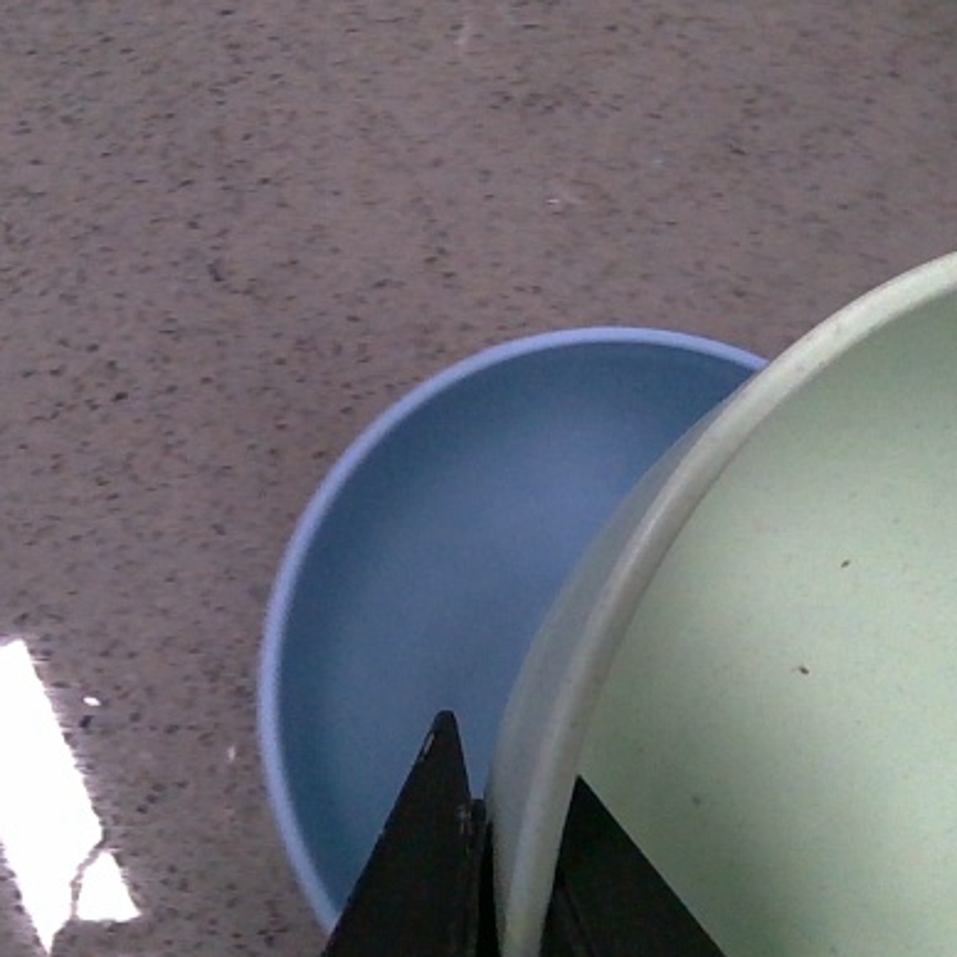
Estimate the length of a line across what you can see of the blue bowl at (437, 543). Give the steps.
True size: about 10.6 cm
Edges: (279, 824), (604, 329)
Apparent size = sqrt((604 - 279)^2 + (824 - 329)^2) = 592 px
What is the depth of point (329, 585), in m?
0.177
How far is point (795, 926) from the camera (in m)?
0.126
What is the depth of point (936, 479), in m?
0.122
